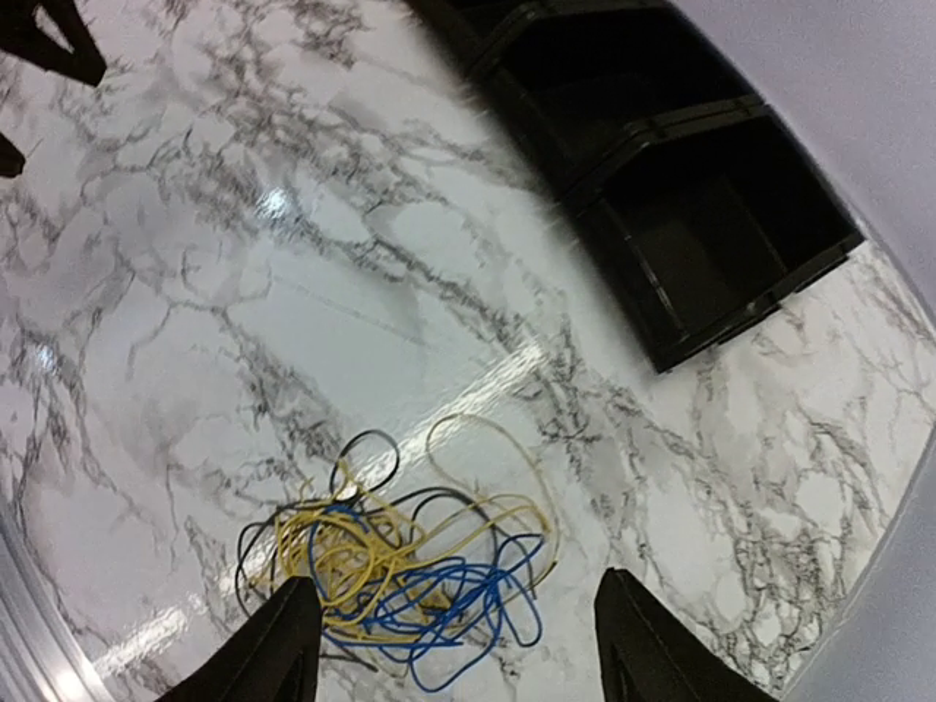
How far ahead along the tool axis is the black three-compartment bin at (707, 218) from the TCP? roughly 285 millimeters
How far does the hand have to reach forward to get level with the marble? roughly 238 millimeters
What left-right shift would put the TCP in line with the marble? 109 millimeters to the left
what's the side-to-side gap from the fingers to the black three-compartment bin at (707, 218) 189 millimeters to the right
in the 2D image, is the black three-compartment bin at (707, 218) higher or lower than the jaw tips higher
